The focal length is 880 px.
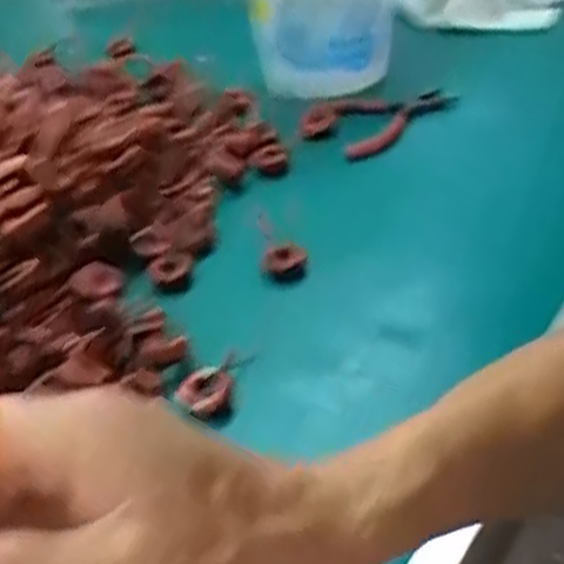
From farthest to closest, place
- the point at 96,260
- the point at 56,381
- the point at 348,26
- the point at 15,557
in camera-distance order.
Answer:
1. the point at 348,26
2. the point at 96,260
3. the point at 56,381
4. the point at 15,557

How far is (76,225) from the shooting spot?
54.7 centimetres

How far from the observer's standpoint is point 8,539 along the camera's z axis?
8.85 inches

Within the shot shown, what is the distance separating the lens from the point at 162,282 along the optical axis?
1.784 feet

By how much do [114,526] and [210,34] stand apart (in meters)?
0.709

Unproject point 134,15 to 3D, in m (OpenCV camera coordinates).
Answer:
(-0.151, -0.272, 0.910)

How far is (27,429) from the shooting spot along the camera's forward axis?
243 mm

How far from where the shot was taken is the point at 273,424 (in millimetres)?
463

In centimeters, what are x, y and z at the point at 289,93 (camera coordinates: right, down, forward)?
(0.6, -15.9, 74.9)

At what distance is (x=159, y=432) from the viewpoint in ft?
0.810

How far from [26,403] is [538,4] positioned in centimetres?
70.7

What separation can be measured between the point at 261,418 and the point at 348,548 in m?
0.204

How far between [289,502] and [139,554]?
4.9cm

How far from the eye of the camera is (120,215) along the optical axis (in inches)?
21.60

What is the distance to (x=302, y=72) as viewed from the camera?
2.377 ft

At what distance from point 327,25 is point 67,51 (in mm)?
302

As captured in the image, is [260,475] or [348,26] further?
[348,26]

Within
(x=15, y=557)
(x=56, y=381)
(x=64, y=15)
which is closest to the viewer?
(x=15, y=557)

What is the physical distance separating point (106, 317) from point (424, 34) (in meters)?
0.459

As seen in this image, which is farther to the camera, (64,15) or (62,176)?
(64,15)

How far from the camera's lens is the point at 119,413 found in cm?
24.9

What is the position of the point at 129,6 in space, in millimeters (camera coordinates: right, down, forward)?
(-156, -282, 914)

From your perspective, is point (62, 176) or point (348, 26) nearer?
point (62, 176)
